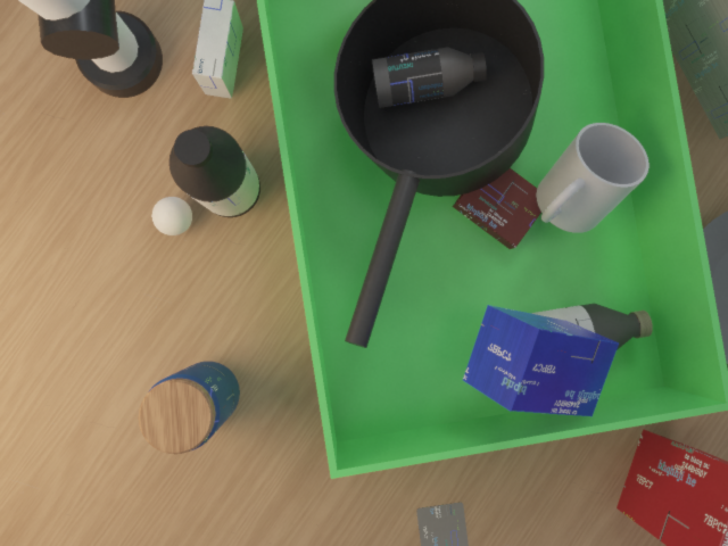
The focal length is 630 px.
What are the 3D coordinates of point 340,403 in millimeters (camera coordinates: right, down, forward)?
(-27, 148, 718)

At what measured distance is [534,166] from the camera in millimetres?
740

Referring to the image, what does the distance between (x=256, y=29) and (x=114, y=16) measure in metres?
0.184

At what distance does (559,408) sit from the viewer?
601mm

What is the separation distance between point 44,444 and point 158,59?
1.469 feet

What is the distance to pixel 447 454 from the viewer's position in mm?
605

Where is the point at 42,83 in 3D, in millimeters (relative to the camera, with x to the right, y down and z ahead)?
(-366, -216, 720)

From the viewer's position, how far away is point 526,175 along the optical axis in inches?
29.09

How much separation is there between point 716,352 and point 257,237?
0.495 meters

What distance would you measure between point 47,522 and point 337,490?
323 mm

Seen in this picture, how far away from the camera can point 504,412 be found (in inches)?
28.61

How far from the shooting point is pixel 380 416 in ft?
2.362

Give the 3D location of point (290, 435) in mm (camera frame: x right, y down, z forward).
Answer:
(-83, 184, 717)

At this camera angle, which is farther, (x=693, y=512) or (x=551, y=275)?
(x=551, y=275)

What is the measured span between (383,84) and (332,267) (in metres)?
0.209

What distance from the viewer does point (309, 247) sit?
724mm

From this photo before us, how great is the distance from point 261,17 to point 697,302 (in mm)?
520

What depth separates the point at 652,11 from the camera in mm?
642

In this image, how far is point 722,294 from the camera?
0.743m

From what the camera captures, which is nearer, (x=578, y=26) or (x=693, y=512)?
(x=693, y=512)
